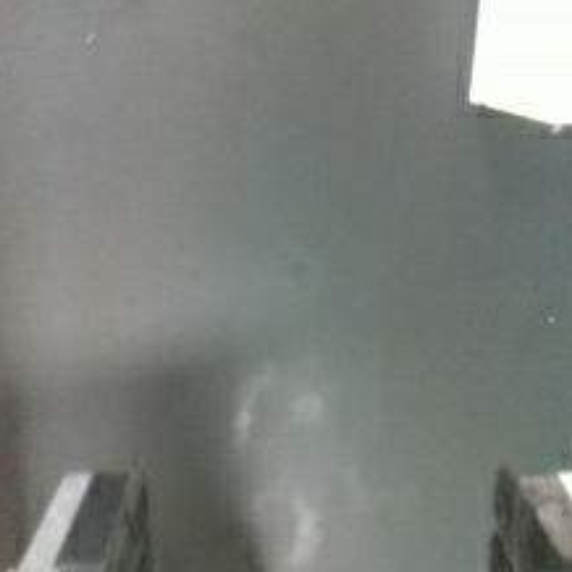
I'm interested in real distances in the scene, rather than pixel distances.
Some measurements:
Kindly provide the distance between the spot at pixel 431,449 and the spot at pixel 531,331. Tell me briefly.
Answer: The distance is about 0.068 m.
Kindly provide the distance between the spot at pixel 318,470 and the spot at pixel 271,463. Tell me briefly.
Answer: The distance is about 0.025 m.
Kindly provide the distance between the spot at pixel 552,161 and the spot at pixel 11,405. Tell me briefly.
Answer: The distance is about 0.249 m.
Who's farther from the camera here, the spot at pixel 11,405 or the spot at pixel 552,161? Tell me briefly.
Answer: Looks like the spot at pixel 552,161.
Depth of the spot at pixel 271,463 from the viewer? Tell me briefly.
Answer: Maybe 0.188 m.
please estimate depth for the spot at pixel 318,470
Tell me briefly.
Answer: I'd say 0.198 m.
The spot at pixel 300,61 is how far from the camera? Tell me briefly.
Answer: 0.159 m, roughly.
Find the distance between the spot at pixel 431,449 and the camera. Tell me briefly.
Answer: Roughly 0.219 m from the viewpoint.
